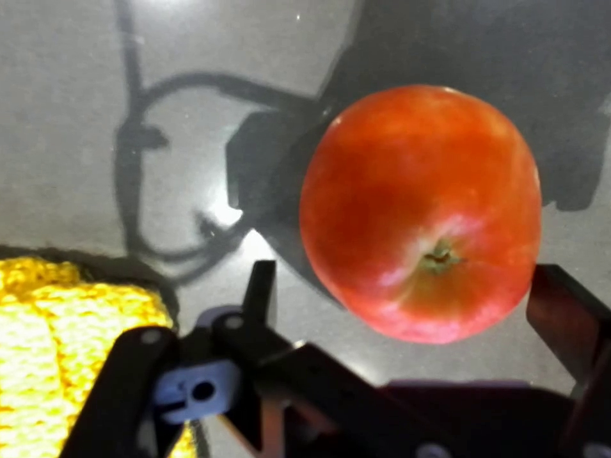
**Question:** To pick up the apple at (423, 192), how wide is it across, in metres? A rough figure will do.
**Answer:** 0.07 metres

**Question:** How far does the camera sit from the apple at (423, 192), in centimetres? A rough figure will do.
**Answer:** 13 centimetres

